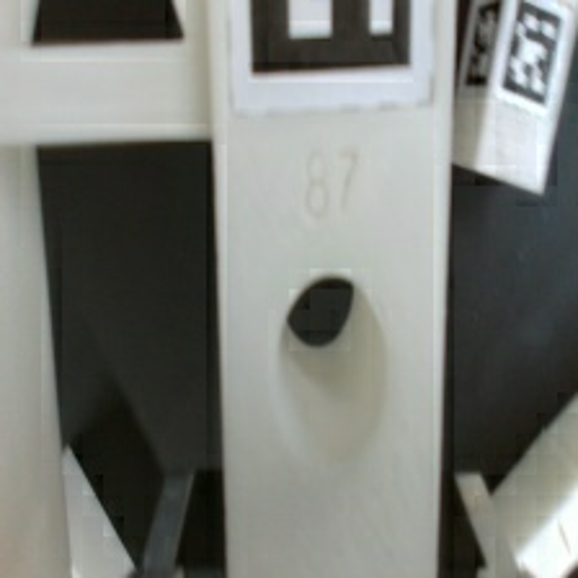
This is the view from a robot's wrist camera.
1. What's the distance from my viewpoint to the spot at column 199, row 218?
about 202mm
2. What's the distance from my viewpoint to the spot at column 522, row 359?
about 214mm
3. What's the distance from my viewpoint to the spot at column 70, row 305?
about 207mm
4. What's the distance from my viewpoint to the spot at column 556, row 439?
about 210mm
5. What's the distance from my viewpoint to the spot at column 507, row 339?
about 212mm
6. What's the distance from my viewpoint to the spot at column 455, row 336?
about 211mm
